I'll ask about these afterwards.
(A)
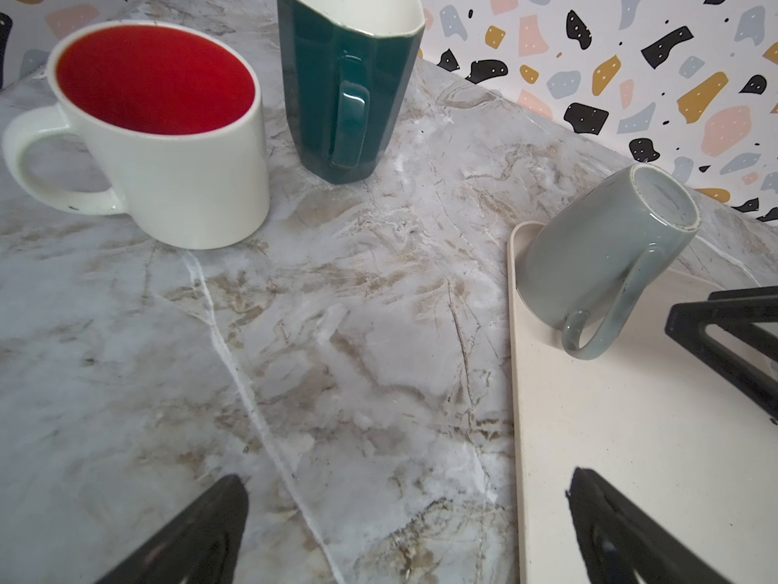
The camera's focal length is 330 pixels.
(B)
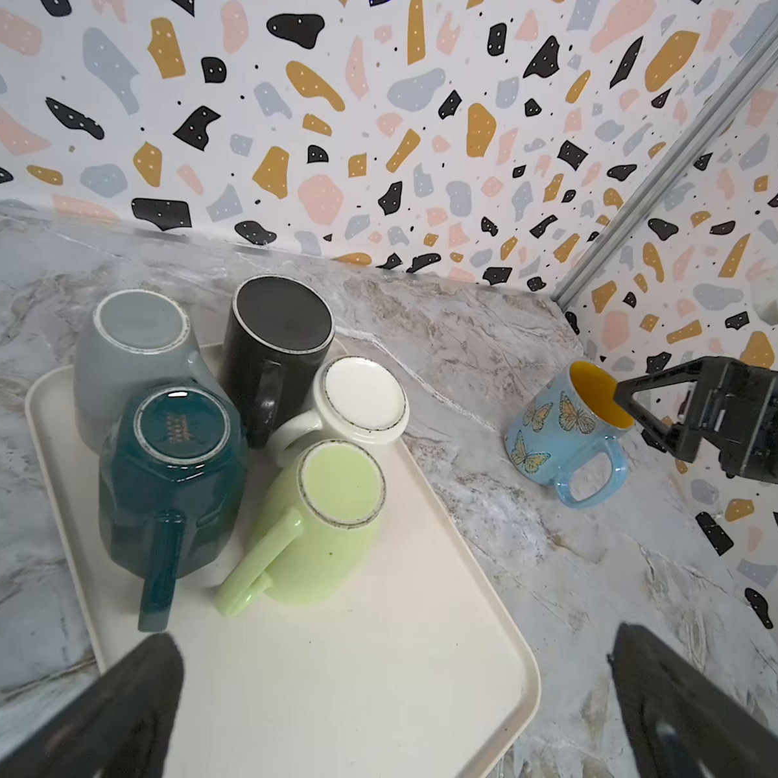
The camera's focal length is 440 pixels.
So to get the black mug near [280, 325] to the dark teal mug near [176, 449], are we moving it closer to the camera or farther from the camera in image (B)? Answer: closer
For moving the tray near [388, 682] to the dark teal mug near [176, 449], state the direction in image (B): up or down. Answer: up
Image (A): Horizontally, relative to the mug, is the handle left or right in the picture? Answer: left
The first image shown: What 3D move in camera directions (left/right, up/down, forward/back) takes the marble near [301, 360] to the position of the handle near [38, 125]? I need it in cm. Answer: left 9.4 centimetres, up 10.4 centimetres and back 5.6 centimetres
